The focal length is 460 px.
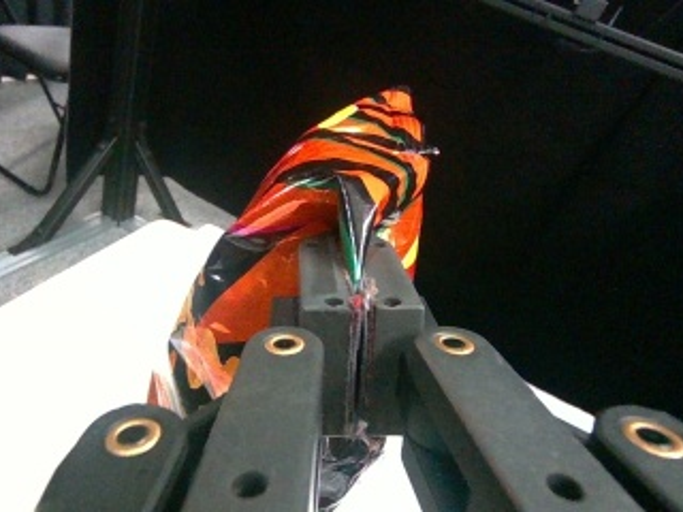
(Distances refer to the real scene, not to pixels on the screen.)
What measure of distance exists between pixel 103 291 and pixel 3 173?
4.712ft

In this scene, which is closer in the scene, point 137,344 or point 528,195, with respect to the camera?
point 137,344

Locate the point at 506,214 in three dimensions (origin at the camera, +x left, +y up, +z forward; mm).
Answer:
(-403, 102, 1179)

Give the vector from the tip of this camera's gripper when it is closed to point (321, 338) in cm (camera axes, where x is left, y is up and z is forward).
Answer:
(0.3, -1.3, -2.8)

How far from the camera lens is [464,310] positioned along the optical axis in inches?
51.81

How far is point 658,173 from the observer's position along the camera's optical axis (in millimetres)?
1044

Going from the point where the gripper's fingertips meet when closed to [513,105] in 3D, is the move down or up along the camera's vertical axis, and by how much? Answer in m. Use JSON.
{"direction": "up", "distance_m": 0.341}

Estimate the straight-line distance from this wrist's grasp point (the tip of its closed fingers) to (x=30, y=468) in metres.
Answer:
0.304

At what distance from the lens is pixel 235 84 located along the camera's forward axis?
1.280 m

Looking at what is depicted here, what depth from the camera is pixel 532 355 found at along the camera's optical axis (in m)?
1.302

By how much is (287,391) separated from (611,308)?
130.3 cm

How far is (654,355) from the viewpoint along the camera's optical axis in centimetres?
118.9

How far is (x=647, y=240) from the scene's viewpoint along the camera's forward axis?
3.609 ft

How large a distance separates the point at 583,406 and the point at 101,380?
1308 millimetres

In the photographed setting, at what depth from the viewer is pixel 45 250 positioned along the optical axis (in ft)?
4.145

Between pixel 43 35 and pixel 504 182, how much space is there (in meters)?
1.457

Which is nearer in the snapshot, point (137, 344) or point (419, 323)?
point (419, 323)

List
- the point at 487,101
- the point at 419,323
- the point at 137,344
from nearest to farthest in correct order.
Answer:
the point at 419,323, the point at 137,344, the point at 487,101

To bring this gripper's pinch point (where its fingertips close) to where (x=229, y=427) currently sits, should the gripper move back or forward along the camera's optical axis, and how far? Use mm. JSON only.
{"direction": "back", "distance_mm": 55}

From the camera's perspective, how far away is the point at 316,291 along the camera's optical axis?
3.49 inches

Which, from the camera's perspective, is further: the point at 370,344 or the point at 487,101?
the point at 487,101

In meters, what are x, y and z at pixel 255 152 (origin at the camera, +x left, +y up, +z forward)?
(0.255, 0.303, 1.341)

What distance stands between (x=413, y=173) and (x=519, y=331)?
49.43 inches

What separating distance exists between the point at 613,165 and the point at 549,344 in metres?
0.482

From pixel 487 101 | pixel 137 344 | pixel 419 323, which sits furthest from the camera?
pixel 487 101

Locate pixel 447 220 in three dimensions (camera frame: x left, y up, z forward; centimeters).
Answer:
(-27.0, 9.1, 123.1)

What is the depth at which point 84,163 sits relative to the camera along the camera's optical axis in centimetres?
134.7
